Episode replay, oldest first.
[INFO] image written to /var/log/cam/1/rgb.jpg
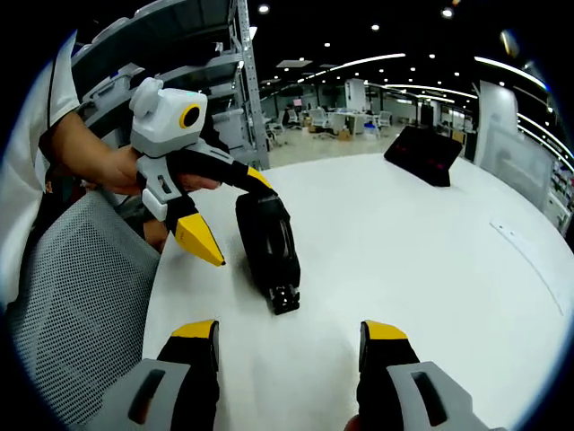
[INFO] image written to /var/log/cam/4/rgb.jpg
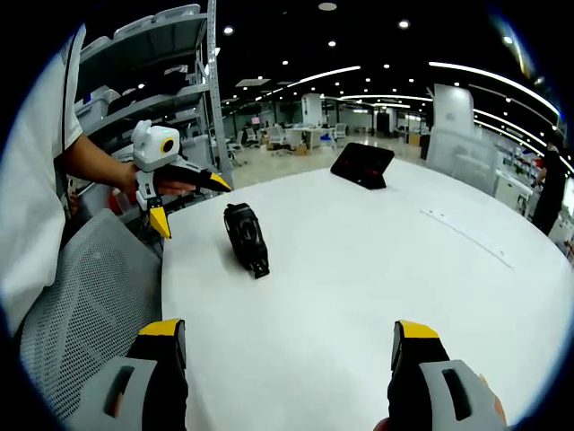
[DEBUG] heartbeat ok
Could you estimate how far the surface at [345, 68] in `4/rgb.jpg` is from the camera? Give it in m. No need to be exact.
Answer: Roughly 3.57 metres.
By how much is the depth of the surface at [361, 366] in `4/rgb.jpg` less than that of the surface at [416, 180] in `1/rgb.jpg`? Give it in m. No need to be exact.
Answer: 0.23 metres.
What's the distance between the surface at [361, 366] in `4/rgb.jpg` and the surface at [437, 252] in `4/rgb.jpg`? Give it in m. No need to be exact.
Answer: Roughly 0.24 metres.
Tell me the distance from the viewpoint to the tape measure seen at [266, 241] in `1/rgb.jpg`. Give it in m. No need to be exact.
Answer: Roughly 0.17 metres.
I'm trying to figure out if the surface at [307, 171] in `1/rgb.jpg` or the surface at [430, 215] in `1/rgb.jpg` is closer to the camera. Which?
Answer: The surface at [430, 215] in `1/rgb.jpg`.
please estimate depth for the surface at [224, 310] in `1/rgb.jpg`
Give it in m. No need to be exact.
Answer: Roughly 0.17 metres.
